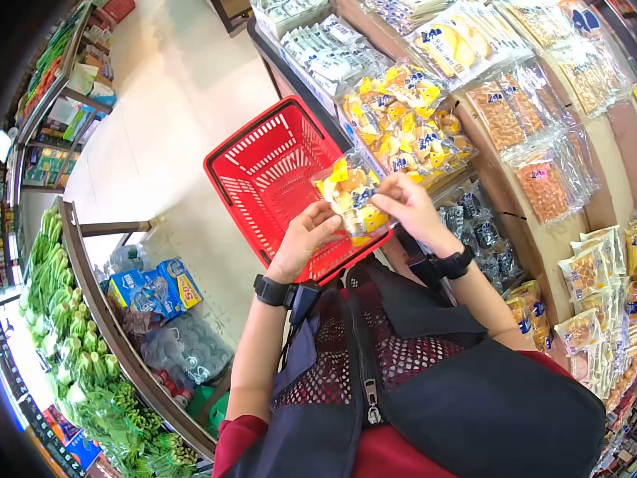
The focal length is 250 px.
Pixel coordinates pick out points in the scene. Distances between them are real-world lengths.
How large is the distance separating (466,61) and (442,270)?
14.84 inches

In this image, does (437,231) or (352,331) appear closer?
(352,331)

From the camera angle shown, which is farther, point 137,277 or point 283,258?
point 137,277

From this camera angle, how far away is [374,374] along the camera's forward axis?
0.579 feet

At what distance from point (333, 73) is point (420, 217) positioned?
1.261ft

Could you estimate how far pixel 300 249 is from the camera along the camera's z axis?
33.3cm

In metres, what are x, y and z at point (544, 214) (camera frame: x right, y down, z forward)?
(0.438, -0.056, 0.327)

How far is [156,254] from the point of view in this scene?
1546 millimetres

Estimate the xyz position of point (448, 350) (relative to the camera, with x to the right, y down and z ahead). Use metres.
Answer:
(0.110, 0.097, 0.174)

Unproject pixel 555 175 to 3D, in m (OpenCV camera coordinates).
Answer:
(0.434, -0.129, 0.283)

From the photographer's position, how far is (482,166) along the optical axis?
0.43 m

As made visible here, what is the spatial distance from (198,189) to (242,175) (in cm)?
80.5

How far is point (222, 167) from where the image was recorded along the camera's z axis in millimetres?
678

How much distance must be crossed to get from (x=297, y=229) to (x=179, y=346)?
1224mm

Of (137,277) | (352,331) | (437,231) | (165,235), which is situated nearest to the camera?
(352,331)

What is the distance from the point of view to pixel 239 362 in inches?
12.79

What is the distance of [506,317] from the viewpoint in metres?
0.27

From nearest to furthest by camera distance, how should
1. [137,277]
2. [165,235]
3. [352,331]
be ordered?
[352,331] → [137,277] → [165,235]

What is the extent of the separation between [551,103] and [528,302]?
47.8cm

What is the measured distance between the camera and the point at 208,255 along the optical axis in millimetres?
1461

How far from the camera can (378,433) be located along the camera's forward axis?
129 millimetres

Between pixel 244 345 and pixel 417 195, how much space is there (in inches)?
13.06
